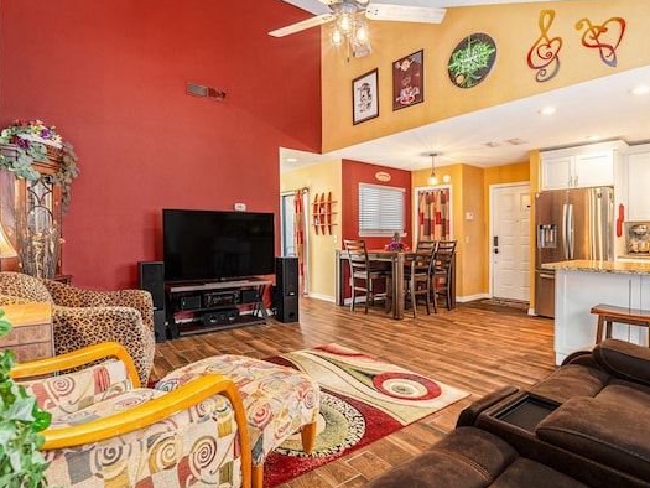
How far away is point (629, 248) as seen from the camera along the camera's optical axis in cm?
507

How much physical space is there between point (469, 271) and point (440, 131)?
3.00 meters

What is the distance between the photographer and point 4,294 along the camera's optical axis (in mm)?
2270

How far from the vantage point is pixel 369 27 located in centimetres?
512

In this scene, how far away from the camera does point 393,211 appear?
705 centimetres

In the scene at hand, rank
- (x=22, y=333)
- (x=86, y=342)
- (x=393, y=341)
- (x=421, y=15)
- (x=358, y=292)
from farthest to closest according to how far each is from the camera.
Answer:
1. (x=358, y=292)
2. (x=393, y=341)
3. (x=421, y=15)
4. (x=86, y=342)
5. (x=22, y=333)

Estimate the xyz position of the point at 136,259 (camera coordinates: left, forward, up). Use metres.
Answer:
(2.21, 4.45, -0.18)

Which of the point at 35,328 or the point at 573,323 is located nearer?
the point at 35,328

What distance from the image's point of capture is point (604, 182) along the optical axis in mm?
4666

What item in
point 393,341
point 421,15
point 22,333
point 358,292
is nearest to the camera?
point 22,333

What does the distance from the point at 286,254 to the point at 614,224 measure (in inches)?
233

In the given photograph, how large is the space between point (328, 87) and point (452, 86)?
2.41m

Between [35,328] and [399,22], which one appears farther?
[399,22]

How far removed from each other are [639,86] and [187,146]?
4796 millimetres

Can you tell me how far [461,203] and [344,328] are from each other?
10.9 ft

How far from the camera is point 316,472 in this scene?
187 centimetres

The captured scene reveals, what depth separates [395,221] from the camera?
7080mm

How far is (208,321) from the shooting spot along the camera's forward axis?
4618 mm

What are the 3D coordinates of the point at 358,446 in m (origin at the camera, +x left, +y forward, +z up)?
(-0.19, 2.08, -1.14)

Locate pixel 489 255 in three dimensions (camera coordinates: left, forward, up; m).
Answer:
(-3.10, 6.76, -0.22)

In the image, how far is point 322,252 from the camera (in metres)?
6.83

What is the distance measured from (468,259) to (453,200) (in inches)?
43.9
